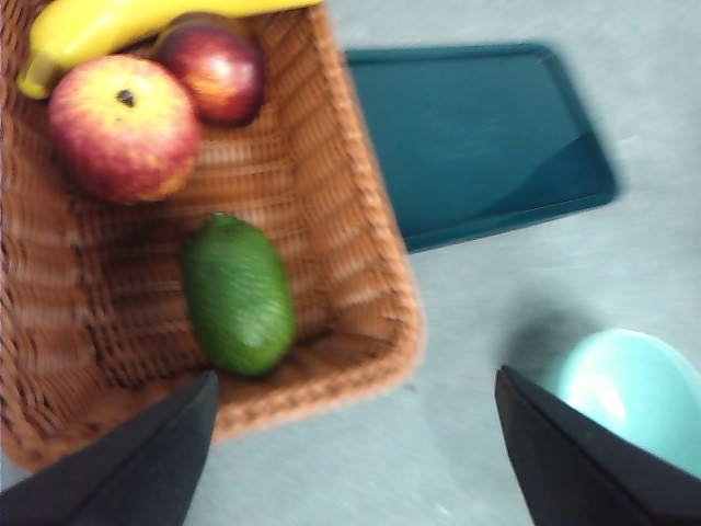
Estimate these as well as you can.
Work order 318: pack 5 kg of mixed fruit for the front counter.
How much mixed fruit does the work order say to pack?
5 kg

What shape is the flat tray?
It is a rectangle with rounded corners.

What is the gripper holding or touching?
Nothing

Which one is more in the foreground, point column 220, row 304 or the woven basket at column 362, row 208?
point column 220, row 304

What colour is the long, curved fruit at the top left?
It is yellow.

